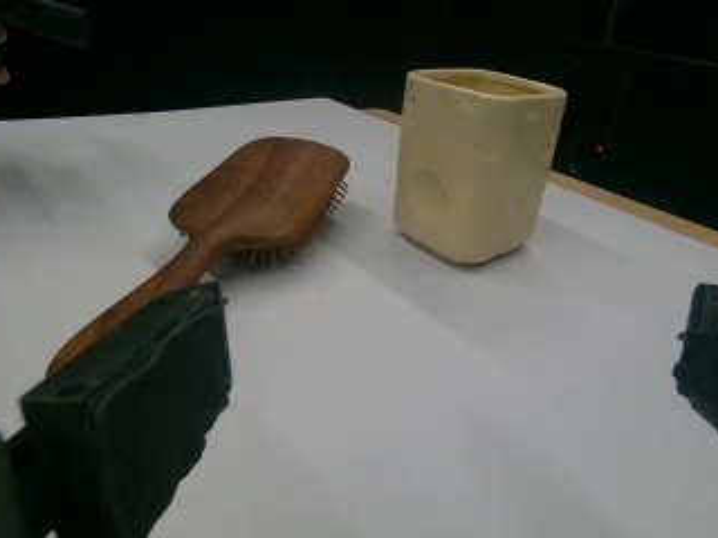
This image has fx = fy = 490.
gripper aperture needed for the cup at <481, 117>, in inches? 3.8 inches.
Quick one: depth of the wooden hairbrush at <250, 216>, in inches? 10.5 inches.
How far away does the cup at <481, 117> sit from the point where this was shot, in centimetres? 26.6 centimetres.
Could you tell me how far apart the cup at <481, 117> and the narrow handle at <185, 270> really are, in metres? 0.173 metres.
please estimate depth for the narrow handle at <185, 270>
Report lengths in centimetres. 23.6 centimetres.
